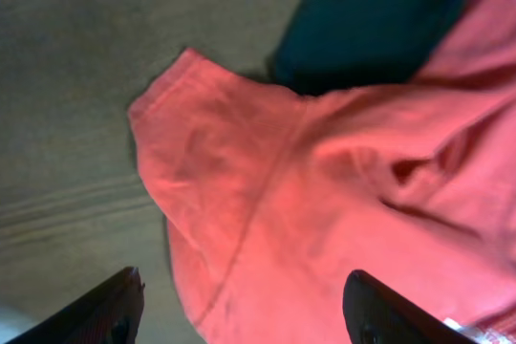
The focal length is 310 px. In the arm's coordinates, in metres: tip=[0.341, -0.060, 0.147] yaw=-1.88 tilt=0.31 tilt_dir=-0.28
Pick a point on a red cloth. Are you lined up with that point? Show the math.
Red cloth: at (384, 180)
Spot straight below the gripper: (245, 191)
Gap right in the image ≈ 0.109 m
Gap up in the image ≈ 0.010 m
Image right, in the arm's axes = (cos(yaw), sin(yaw)) = (cos(-1.88), sin(-1.88)) = (-0.304, -0.953)
Image up, in the arm's axes = (-sin(yaw), cos(yaw)) = (0.953, -0.304)
Move = gap right × image right + gap up × image up = 0.109 × (-0.304, -0.953) + 0.010 × (0.953, -0.304) = (-0.024, -0.107) m
New position = tip + move = (0.341, -0.060) + (-0.024, -0.107) = (0.317, -0.167) m
Distance to move = √((-0.024)² + (-0.107)²) = 0.110 m
Lined up (within 0.02 m)? 0.110 ≥ 0.02, so no
